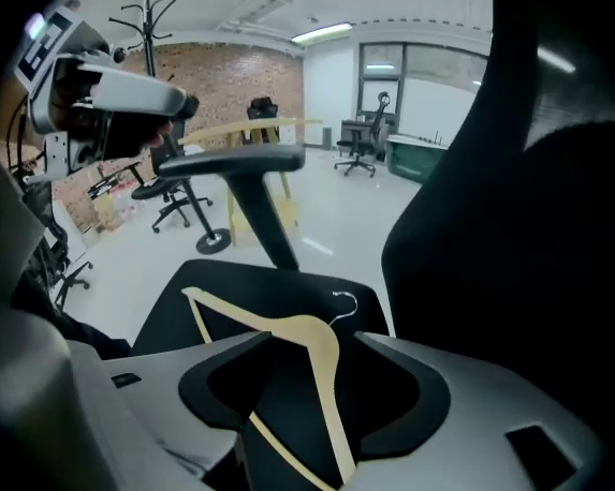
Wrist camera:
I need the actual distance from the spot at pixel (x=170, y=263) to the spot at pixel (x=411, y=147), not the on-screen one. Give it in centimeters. roughly 487 cm
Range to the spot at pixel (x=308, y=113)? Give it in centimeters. roughly 613 cm
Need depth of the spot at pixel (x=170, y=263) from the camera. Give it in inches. roughly 67 in
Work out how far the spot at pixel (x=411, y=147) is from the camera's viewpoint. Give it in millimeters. roughly 2982 mm
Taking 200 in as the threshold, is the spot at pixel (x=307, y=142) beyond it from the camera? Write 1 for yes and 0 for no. 1
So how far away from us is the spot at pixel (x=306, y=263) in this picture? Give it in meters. roughly 1.72 m
